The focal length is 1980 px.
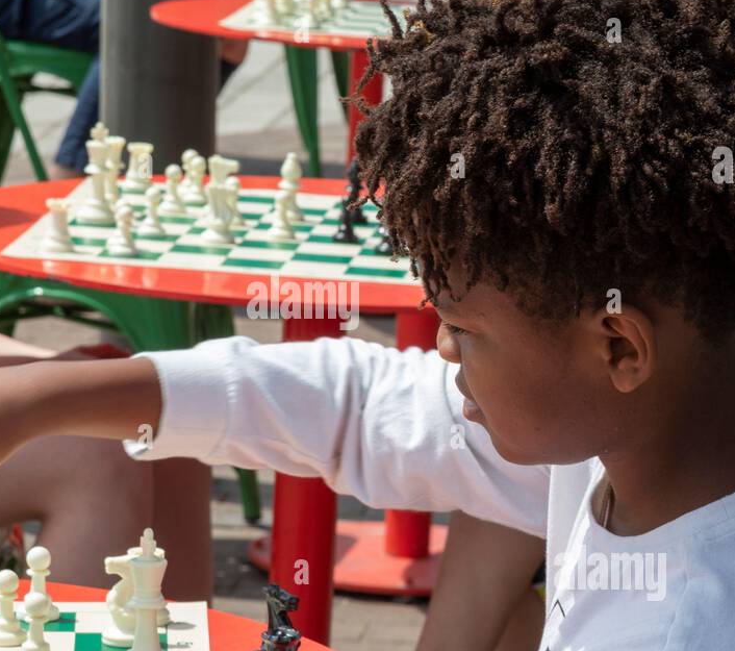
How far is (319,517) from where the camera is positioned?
325cm

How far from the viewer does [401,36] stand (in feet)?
5.53

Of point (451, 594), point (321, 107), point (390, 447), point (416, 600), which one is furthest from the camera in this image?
point (321, 107)

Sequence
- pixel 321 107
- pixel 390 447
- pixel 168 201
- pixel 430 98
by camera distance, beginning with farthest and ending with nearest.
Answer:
1. pixel 321 107
2. pixel 168 201
3. pixel 390 447
4. pixel 430 98

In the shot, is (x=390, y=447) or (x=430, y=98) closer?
(x=430, y=98)

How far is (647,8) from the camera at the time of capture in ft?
5.09

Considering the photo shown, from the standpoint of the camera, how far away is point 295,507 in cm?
322

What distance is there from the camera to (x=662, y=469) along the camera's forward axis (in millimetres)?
1560

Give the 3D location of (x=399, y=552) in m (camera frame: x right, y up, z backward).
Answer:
(0.07, -0.50, -4.38)

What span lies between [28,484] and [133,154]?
0.88 m

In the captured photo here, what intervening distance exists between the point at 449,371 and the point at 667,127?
21.1 inches

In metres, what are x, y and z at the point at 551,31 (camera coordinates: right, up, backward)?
(0.14, 0.23, -1.54)

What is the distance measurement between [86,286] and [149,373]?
1314 millimetres

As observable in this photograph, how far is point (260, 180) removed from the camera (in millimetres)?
3790

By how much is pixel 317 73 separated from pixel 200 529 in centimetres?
343

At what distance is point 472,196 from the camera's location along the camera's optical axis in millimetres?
1527

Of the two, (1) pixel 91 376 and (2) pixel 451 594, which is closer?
(1) pixel 91 376

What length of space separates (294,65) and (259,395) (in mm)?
4579

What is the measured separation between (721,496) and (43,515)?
61.6 inches

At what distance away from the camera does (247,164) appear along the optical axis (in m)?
6.97

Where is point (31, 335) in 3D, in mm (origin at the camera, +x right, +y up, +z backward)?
(-953, -29, -5601)

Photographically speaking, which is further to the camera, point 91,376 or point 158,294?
point 158,294

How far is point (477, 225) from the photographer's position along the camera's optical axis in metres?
1.53
